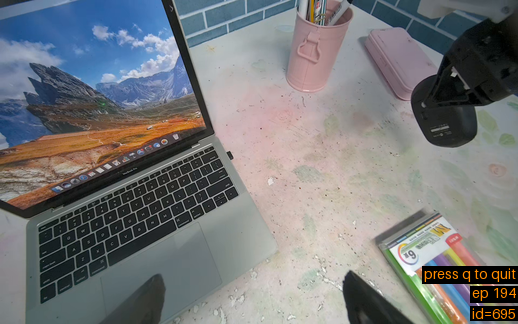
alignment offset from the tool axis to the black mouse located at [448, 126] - 235 mm to the right / 37 mm up
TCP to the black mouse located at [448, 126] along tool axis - 156 mm
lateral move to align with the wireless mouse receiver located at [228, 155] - 42 mm to the left
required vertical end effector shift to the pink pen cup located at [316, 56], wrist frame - 115 mm up
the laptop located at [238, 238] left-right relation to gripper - Left
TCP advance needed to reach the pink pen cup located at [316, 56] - 308 mm
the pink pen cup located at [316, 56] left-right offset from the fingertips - 111 mm to the right
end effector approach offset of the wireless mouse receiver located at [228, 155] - 231 mm
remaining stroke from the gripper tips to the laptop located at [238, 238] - 124 mm
